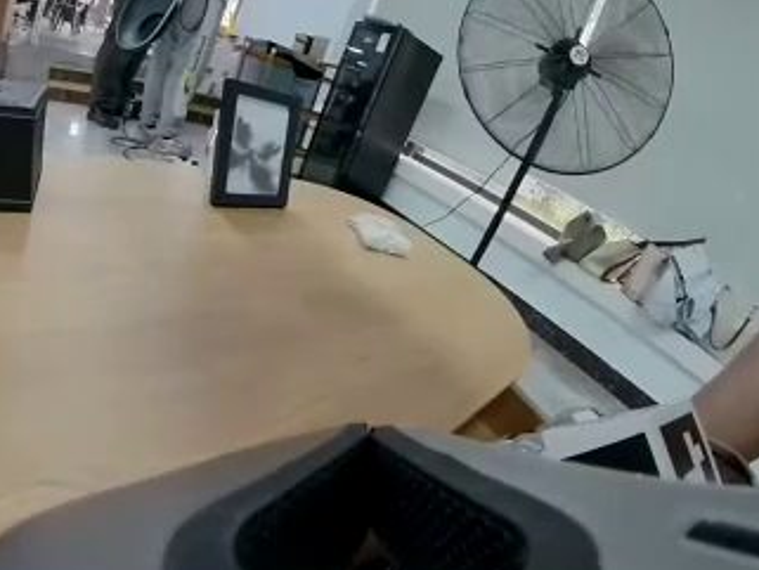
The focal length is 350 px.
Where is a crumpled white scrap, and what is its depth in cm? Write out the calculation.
Position in the image: (379, 235)
Endpoints: (351, 226), (410, 245)
Size in pixels = sqrt((410 - 351)^2 + (245 - 226)^2) = 62 px
True size: about 8.7 cm
Depth = focal length * true size / size in pixels = 350 * 8.7 / 62 = 49.1 cm
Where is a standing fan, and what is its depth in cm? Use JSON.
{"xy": [566, 62], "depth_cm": 104.0}
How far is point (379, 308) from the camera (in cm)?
35.6
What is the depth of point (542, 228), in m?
1.787
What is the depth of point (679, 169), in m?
1.320
